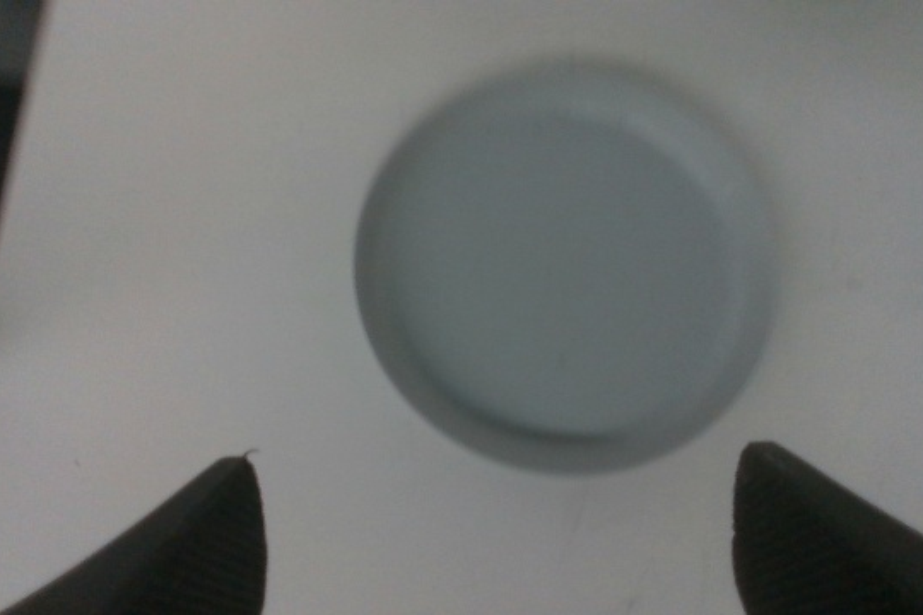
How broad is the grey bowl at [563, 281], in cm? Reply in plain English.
The grey bowl at [563, 281] is roughly 18.6 centimetres across.
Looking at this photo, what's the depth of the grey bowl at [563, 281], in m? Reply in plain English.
From the lens, the grey bowl at [563, 281] is about 0.340 metres away.
